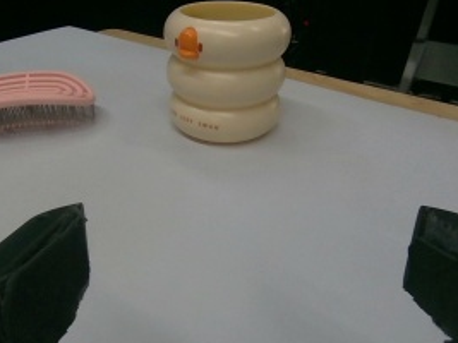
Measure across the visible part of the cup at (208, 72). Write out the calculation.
Real size ~ 9.6 cm
Edge pixels: (167, 72), (283, 72)
Size in pixels = 283 - 167 = 116 px
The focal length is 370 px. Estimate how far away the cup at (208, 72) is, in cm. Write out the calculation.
Distance = focal length * real size / size in pixels = 370 * 9.6 / 116 = 30.6 cm
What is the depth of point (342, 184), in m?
0.278
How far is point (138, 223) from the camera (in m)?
0.243
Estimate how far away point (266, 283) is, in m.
0.205
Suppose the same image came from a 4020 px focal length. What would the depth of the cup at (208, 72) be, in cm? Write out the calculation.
Distance = focal length * real size / size in pixels = 4020 * 9.6 / 116 = 332.7 cm
